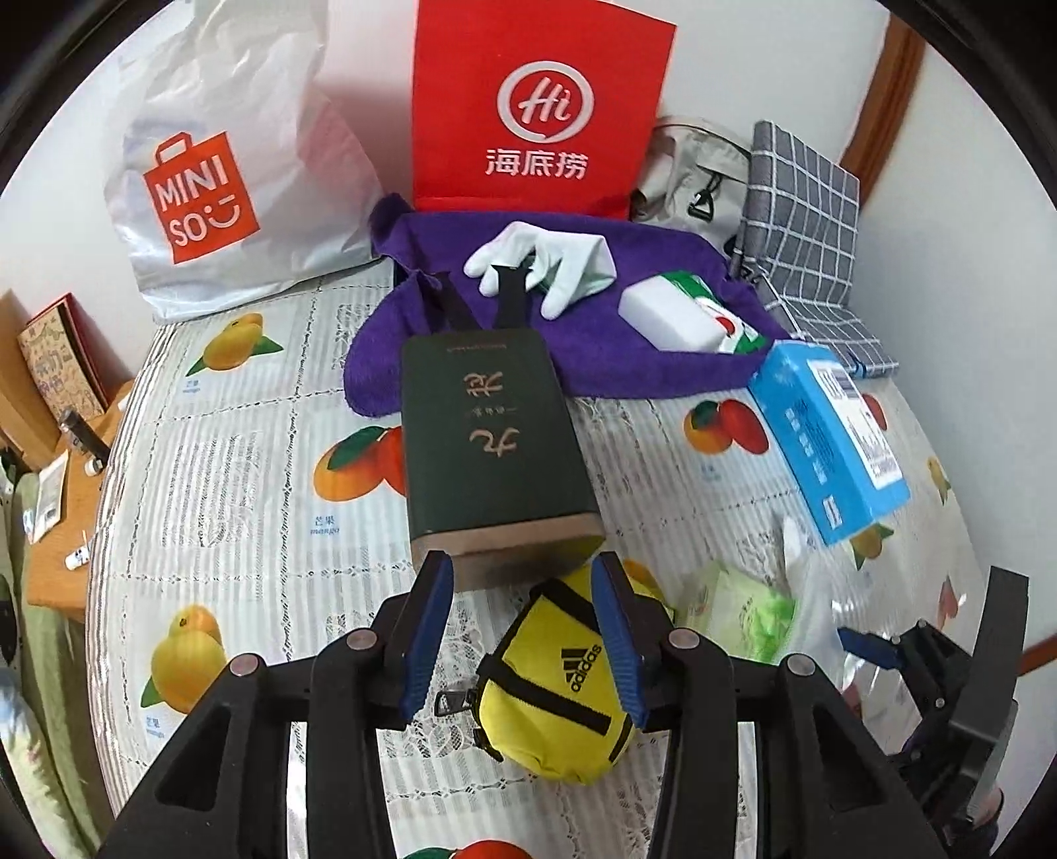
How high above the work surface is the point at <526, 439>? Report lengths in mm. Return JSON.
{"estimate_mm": 62}
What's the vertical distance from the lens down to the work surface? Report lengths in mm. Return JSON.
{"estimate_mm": 206}
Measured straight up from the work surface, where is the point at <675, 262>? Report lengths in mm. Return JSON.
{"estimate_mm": 15}
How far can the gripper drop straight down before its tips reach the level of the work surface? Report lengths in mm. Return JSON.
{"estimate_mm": 77}
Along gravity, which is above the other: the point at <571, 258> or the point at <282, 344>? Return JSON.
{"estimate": "point at <571, 258>"}
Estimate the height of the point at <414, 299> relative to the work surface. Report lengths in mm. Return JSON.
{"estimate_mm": 39}
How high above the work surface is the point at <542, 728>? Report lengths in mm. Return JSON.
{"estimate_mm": 26}
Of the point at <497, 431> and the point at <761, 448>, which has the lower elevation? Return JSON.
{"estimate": "point at <761, 448>"}
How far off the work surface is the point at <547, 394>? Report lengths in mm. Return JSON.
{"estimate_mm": 62}
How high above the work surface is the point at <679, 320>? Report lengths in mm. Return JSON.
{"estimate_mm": 37}
